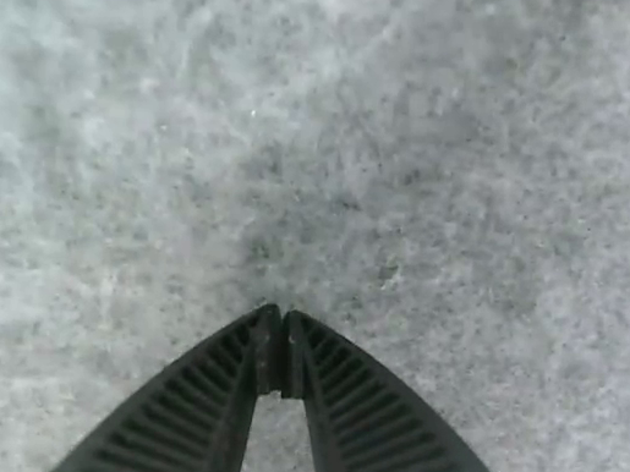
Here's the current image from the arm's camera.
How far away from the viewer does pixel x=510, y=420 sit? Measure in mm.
Its depth is about 138 millimetres.
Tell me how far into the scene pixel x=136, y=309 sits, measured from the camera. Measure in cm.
Somewhere near 12.3 centimetres.
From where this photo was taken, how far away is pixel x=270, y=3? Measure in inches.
4.5 inches.
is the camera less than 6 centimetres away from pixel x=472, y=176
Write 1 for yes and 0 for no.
0
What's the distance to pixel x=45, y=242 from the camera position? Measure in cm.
Close to 11.9 centimetres.
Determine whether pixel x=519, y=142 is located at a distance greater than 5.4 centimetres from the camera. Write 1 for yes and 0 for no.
1
